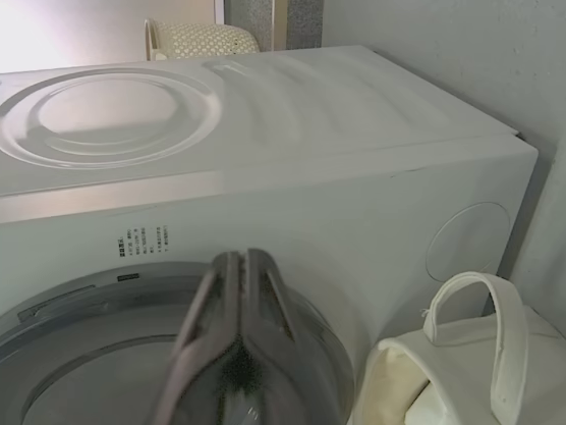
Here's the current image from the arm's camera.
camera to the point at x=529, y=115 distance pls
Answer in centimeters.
61.6
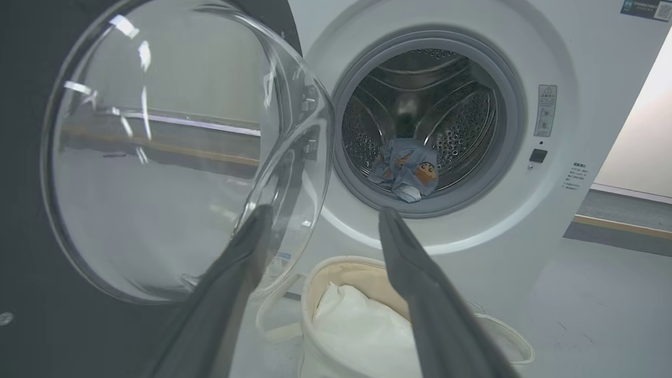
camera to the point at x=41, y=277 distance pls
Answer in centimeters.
15.5
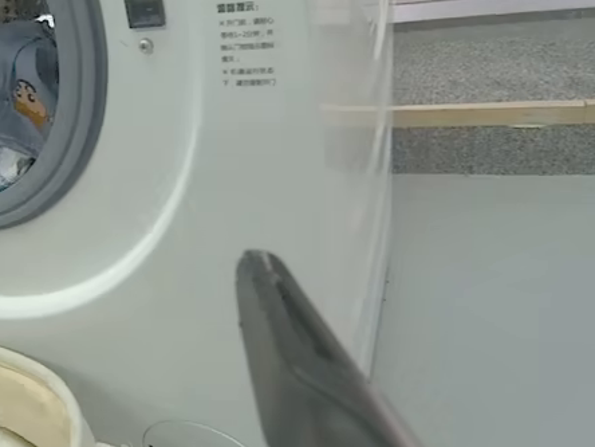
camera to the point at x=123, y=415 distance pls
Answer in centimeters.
57.4
